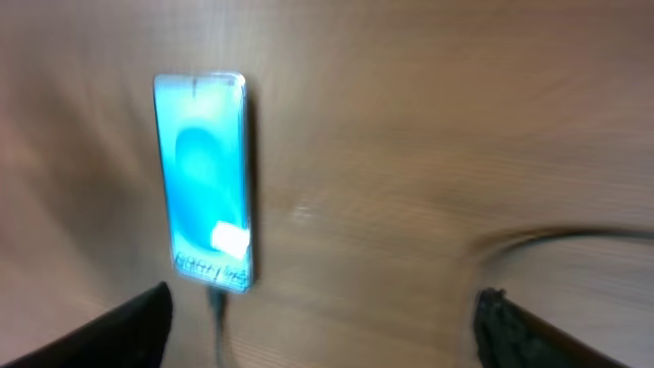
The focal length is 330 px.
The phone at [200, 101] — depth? 8.3 inches.
